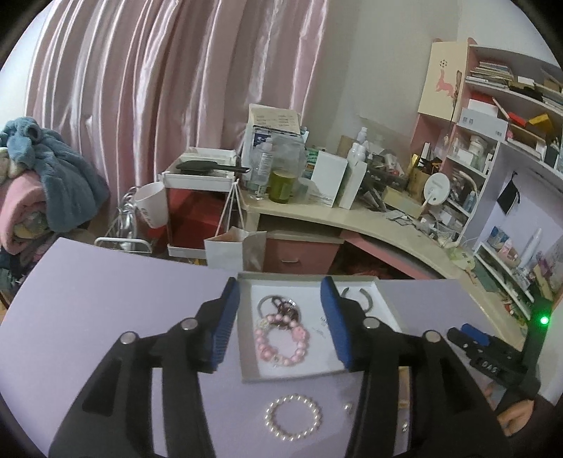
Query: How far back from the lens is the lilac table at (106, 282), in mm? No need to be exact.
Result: That's 283 mm.
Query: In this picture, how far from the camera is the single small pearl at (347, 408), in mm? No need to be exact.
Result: That's 209 mm.
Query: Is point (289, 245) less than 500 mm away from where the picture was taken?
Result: No
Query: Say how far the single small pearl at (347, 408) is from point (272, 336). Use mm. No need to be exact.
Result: roughly 159 mm
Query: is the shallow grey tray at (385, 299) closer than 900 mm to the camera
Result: Yes
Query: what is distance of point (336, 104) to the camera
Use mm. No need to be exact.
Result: Point (336, 104) sits about 890 mm away.
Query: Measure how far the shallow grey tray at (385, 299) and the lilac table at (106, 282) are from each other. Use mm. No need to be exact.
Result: Estimated: 542 mm.
